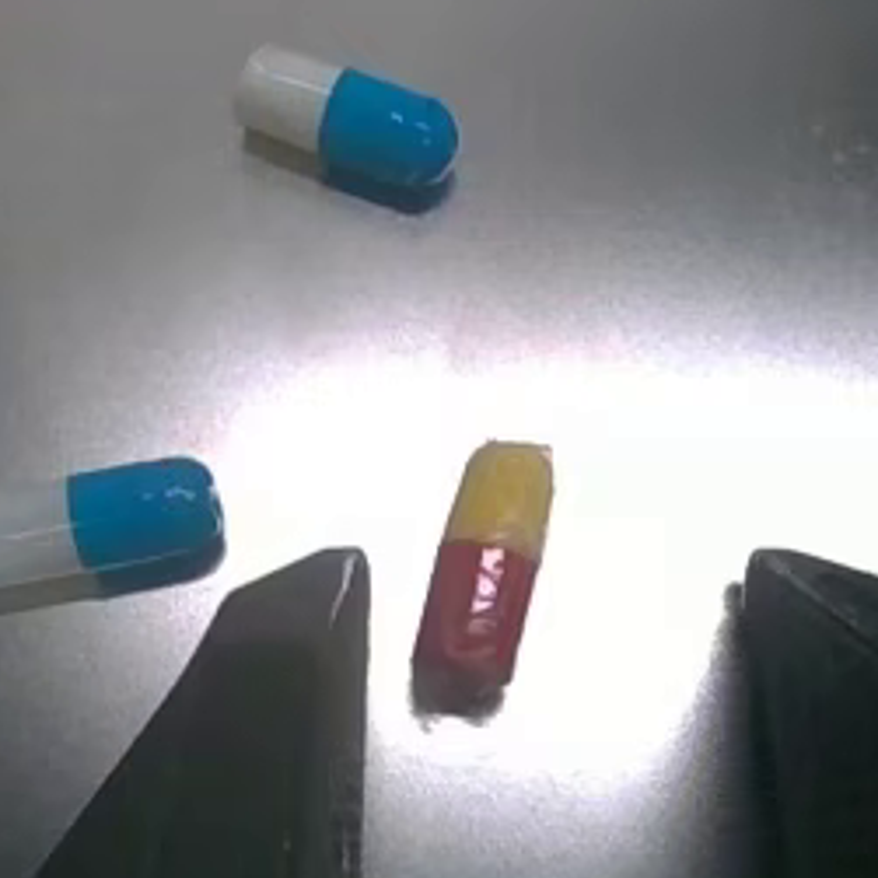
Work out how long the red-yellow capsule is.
21 mm
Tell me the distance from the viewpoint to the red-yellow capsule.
100 mm
